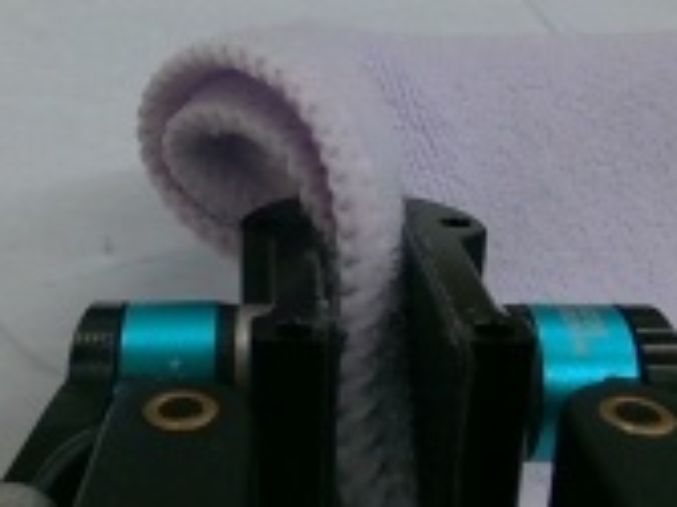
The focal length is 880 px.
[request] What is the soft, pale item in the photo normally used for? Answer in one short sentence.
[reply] It is normally used for wiping or drying things.
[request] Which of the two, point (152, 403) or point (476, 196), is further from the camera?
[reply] Of point (152, 403) and point (476, 196), the camera is farther from point (476, 196).
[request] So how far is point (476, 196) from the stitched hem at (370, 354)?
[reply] Taking depth into account, point (476, 196) and the stitched hem at (370, 354) are 7.4 cm apart.
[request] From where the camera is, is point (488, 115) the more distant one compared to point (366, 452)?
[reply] Yes
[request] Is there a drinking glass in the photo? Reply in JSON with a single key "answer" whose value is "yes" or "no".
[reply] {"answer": "no"}
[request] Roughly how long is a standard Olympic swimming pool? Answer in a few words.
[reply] 50 metres
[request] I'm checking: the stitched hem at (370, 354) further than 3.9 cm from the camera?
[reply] Yes
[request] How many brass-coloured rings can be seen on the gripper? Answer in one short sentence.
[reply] There are two brass-coloured rings.
